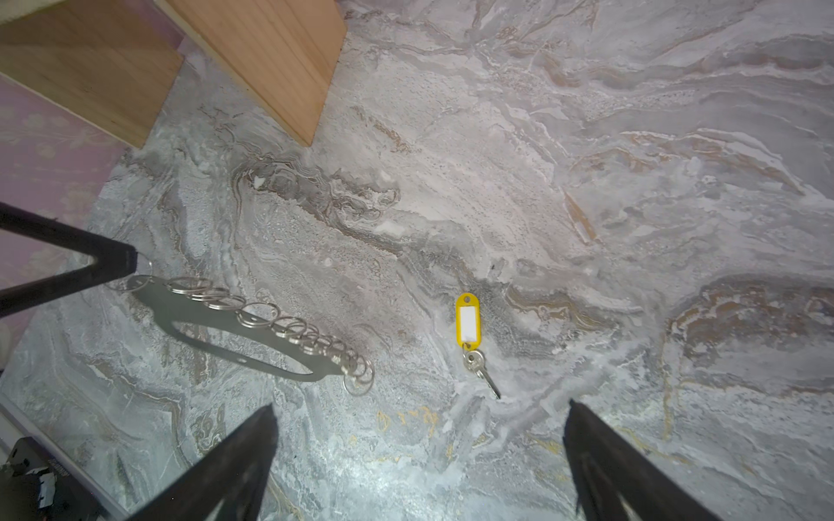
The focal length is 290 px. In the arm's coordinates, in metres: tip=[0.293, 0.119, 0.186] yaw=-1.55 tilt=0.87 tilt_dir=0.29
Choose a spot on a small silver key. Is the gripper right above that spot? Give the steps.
Small silver key: pixel (480, 369)
Going straight down, the gripper lands at: (478, 390)
Offset right in the picture ≈ 0.003 m
Offset up in the picture ≈ 0.015 m
Picture right, in the arm's axes = (cos(yaw), sin(yaw)) = (cos(-1.55), sin(-1.55)) = (0.021, -1.000)
Picture up, in the arm's axes = (-sin(yaw), cos(yaw)) = (1.000, 0.021)
Move = offset right · picture right + offset up · picture up = 0.003 · (0.021, -1.000) + 0.015 · (1.000, 0.021) = (0.015, -0.003) m
Goal = tip + move = (0.293, 0.119) + (0.015, -0.003) = (0.308, 0.116) m
Distance to move = √(0.015² + (-0.003)²) = 0.015 m
Lined up (within 0.02 m)? 0.015 < 0.02, so yes
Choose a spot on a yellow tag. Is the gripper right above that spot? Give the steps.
Yellow tag: pixel (468, 321)
Going straight down, the gripper lands at: (478, 390)
Offset right in the picture ≈ -0.003 m
Offset up in the picture ≈ 0.054 m
Picture right, in the arm's axes = (cos(yaw), sin(yaw)) = (cos(-1.55), sin(-1.55)) = (0.021, -1.000)
Picture up, in the arm's axes = (-sin(yaw), cos(yaw)) = (1.000, 0.021)
Move = offset right · picture right + offset up · picture up = -0.003 · (0.021, -1.000) + 0.054 · (1.000, 0.021) = (0.054, 0.004) m
Goal = tip + move = (0.293, 0.119) + (0.054, 0.004) = (0.347, 0.123) m
Distance to move = √(0.054² + 0.004²) = 0.054 m
Lined up (within 0.02 m)? 0.054 ≥ 0.02, so no
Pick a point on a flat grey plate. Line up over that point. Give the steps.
Flat grey plate: pixel (252, 347)
Going straight down, the gripper lands at: (478, 390)
Offset right in the picture ≈ -0.254 m
Offset up in the picture ≈ 0.041 m
Picture right, in the arm's axes = (cos(yaw), sin(yaw)) = (cos(-1.55), sin(-1.55)) = (0.021, -1.000)
Picture up, in the arm's axes = (-sin(yaw), cos(yaw)) = (1.000, 0.021)
Move = offset right · picture right + offset up · picture up = -0.254 · (0.021, -1.000) + 0.041 · (1.000, 0.021) = (0.036, 0.255) m
Goal = tip + move = (0.293, 0.119) + (0.036, 0.255) = (0.329, 0.374) m
Distance to move = √(0.036² + 0.255²) = 0.258 m
Lined up already (within 0.02 m)? 0.258 ≥ 0.02, so no
